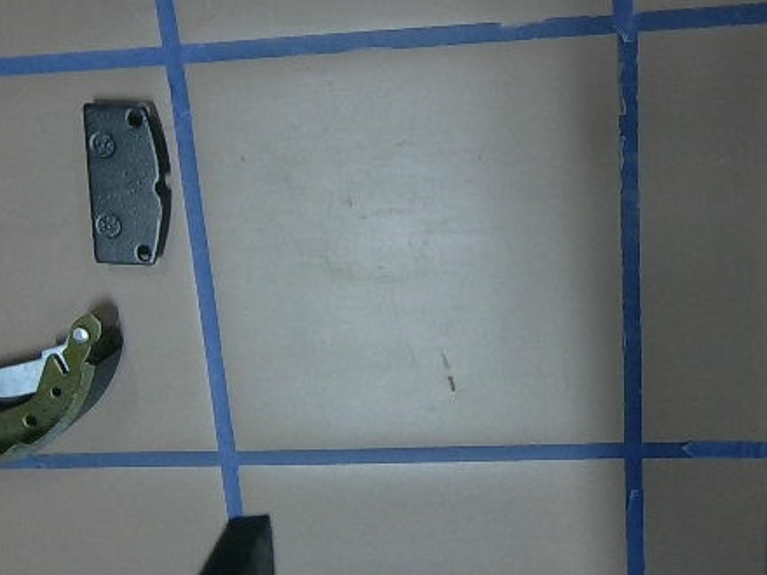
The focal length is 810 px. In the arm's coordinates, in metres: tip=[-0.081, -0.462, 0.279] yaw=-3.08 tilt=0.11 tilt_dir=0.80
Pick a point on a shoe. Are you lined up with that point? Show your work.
Shoe: pixel (27, 422)
Where the gripper would land: (521, 244)
Error right in the image ≈ -0.291 m
Error up in the image ≈ -0.101 m
Image right, in the arm's axes = (cos(yaw), sin(yaw)) = (cos(-3.08), sin(-3.08)) = (-0.998, -0.062)
Image up, in the arm's axes = (-sin(yaw), cos(yaw)) = (0.062, -0.998)
Move = error right · image right + error up · image up = -0.291 · (-0.998, -0.062) + (-0.101) · (0.062, -0.998) = (0.284, 0.119) m
Target = tip + move = (-0.081, -0.462) + (0.284, 0.119) = (0.203, -0.343) m
Length of the move = √(0.284² + 0.119²) = 0.308 m
Lined up (within 0.02 m)? 0.308 ≥ 0.02, so no
